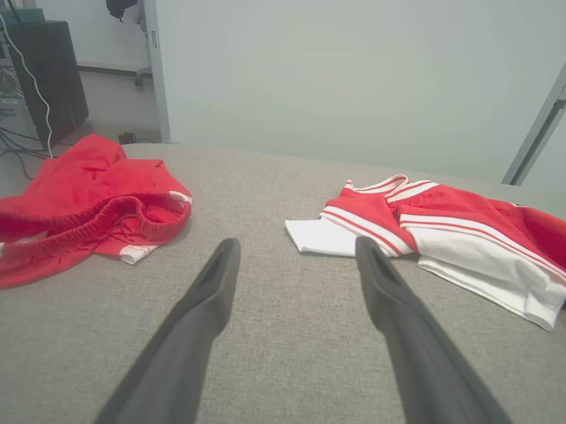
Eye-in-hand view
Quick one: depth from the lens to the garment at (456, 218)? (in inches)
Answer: approx. 10.8 inches
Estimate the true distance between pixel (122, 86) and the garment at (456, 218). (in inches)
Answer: approx. 111.2 inches
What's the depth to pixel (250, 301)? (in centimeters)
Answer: approx. 23.7 centimeters
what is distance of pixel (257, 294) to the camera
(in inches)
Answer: approx. 9.5 inches
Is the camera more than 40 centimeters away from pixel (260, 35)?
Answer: yes
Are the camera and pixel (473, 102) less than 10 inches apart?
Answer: no
